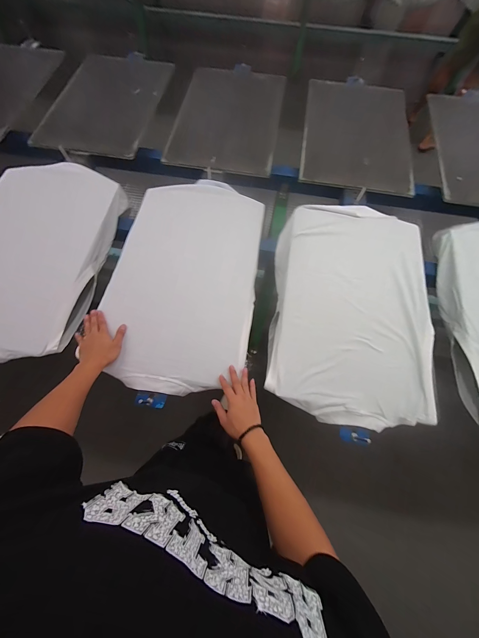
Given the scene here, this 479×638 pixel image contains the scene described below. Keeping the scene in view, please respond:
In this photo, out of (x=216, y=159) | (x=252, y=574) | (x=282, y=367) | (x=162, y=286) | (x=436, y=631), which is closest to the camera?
(x=252, y=574)

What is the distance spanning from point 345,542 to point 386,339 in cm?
134.4

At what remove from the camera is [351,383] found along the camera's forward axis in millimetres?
602

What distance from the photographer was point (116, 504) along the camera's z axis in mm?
243

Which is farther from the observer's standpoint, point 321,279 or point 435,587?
point 435,587

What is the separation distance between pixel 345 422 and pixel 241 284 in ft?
1.503

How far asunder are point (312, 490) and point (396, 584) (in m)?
0.492

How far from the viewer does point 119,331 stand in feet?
2.072

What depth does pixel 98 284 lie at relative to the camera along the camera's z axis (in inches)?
29.90

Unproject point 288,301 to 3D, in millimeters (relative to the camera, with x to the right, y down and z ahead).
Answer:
(139, -50, 672)

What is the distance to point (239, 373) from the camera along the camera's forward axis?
605 millimetres

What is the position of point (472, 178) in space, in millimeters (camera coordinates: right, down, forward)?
(830, -500, 847)

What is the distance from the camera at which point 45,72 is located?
1.127 metres

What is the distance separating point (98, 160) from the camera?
92.9 cm

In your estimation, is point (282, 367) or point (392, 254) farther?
point (392, 254)

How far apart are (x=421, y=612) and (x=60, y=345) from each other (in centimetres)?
187.3

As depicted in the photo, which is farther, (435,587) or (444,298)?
(435,587)

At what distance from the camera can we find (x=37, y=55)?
42.98 inches

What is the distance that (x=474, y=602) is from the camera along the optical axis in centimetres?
103.3

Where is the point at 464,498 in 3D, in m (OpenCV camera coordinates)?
(1.039, 0.829, 1.097)

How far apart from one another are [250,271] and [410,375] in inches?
19.92

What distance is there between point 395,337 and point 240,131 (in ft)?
2.934

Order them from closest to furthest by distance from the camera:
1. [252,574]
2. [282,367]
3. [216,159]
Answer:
1. [252,574]
2. [282,367]
3. [216,159]
